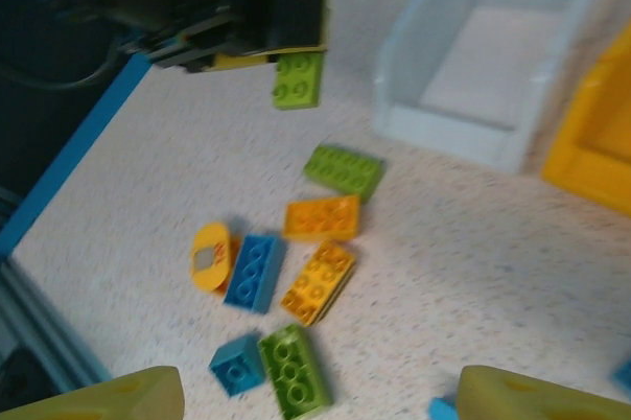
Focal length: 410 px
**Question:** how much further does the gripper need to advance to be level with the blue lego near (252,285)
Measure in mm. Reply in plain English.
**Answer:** Along the gripper's pointing direction, the blue lego near (252,285) lies ahead of the fingertips by 215 millimetres.

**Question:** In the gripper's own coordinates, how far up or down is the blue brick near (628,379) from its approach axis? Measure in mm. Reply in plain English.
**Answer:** For the arm to point straight at the blue brick near (628,379), its up/down shift in the gripper's own frame is 102 millimetres down.

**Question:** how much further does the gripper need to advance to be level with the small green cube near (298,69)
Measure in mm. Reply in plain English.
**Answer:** Along the gripper's pointing direction, the small green cube near (298,69) lies ahead of the fingertips by 201 millimetres.

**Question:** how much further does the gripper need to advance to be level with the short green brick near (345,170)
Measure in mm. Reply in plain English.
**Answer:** Along the gripper's pointing direction, the short green brick near (345,170) lies ahead of the fingertips by 261 millimetres.

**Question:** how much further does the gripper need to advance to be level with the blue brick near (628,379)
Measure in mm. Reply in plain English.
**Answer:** Along the gripper's pointing direction, the blue brick near (628,379) lies ahead of the fingertips by 102 millimetres.

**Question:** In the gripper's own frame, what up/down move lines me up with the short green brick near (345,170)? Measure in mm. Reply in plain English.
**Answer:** The gripper's vertical error to the short green brick near (345,170), expressed in its own frame, is 31 millimetres down.

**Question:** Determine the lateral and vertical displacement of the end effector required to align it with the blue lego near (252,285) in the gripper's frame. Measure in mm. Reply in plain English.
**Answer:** Aligning the claw with the blue lego near (252,285) in the gripper frame takes 52 millimetres left and 114 millimetres down.

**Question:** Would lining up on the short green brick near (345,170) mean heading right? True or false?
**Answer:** True

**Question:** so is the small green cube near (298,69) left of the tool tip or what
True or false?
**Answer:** True

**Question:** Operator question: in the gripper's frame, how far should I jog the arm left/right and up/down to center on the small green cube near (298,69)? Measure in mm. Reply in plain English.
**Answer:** Aligning the claw with the small green cube near (298,69) in the gripper frame takes 11 millimetres left and 53 millimetres up.

